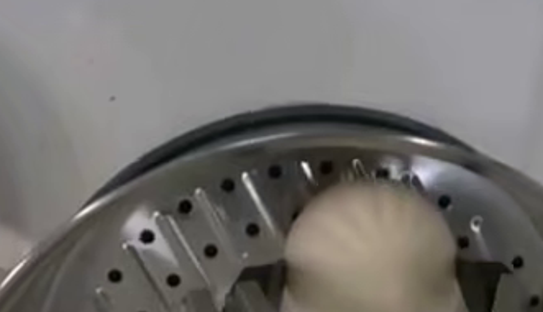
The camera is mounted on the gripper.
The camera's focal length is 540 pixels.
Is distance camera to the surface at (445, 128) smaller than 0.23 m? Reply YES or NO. NO
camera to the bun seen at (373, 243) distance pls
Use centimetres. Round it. 23 cm
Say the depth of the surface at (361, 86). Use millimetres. 401 mm
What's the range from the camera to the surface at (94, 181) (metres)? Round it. 0.42 m
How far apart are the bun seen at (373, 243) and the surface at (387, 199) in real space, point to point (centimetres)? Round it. 2 cm
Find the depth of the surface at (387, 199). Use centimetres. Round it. 24 cm
